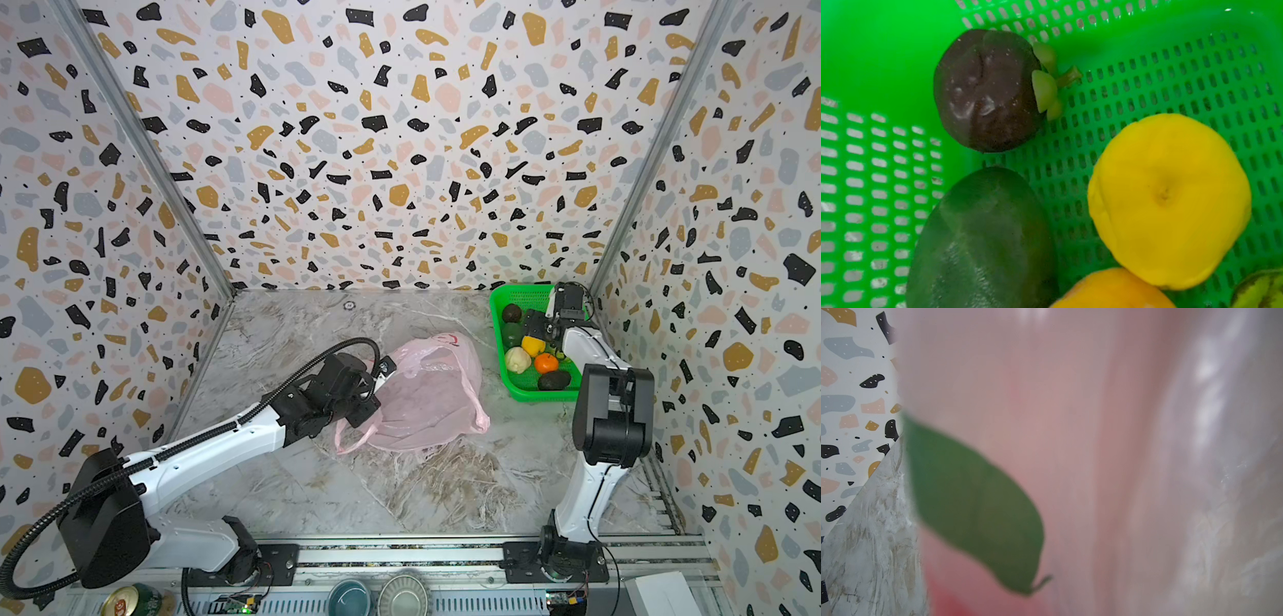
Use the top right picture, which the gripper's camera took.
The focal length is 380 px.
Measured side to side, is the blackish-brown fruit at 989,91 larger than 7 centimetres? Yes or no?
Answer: no
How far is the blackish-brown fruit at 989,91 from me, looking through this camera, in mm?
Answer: 177 millimetres
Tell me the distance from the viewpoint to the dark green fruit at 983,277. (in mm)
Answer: 146 millimetres
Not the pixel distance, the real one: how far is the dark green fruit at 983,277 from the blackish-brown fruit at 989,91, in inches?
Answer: 3.0 inches
